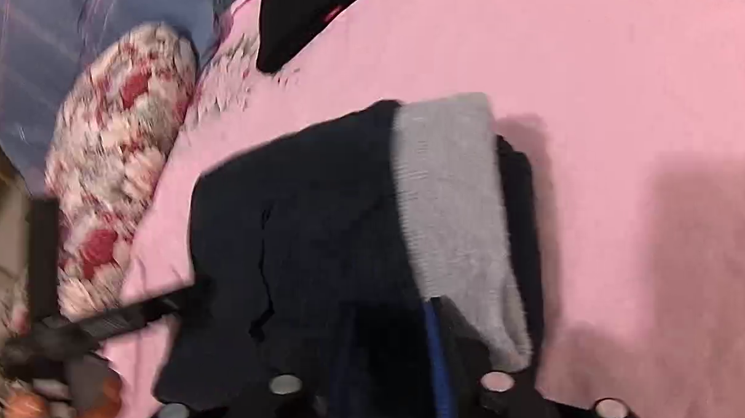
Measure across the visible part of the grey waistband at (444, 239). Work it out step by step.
Real size ≈ 3.8 cm
Edge pixels: (405, 247), (507, 229)
Size in pixels = √((507 − 405)² + (247 − 229)²) = 104 px
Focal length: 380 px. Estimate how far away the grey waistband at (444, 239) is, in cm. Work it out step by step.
Distance from the camera = focal length × real size / size in pixels = 380 × 3.8 / 104 = 13.9 cm
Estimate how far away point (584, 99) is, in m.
0.163
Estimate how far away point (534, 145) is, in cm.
17.0
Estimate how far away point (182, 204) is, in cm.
41.8
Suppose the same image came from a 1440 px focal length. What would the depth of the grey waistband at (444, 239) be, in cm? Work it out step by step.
Distance from the camera = focal length × real size / size in pixels = 1440 × 3.8 / 104 = 52.6 cm
